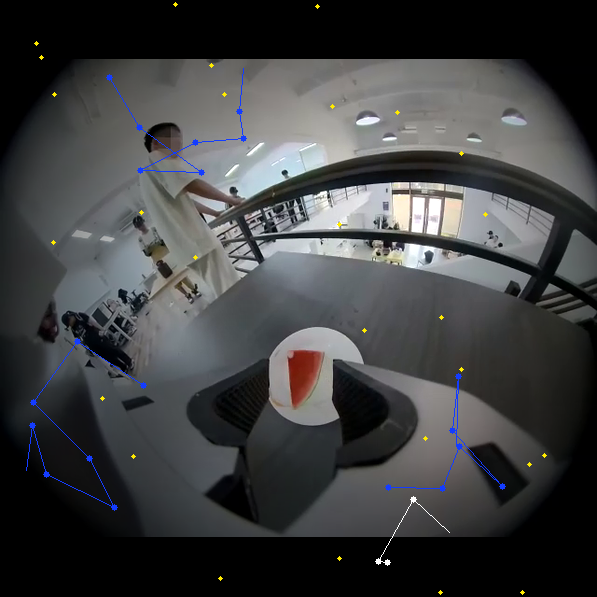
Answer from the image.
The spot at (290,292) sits 0.354 m from the camera.
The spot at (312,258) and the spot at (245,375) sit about 0.409 m from each other.
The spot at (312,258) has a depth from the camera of 0.439 m.
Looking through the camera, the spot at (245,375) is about 0.072 m away.
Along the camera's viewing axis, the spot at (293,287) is 0.364 m out.
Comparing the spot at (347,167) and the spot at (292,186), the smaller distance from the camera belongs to the spot at (347,167).
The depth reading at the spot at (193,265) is 0.685 m.
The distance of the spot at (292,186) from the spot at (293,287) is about 0.326 m.
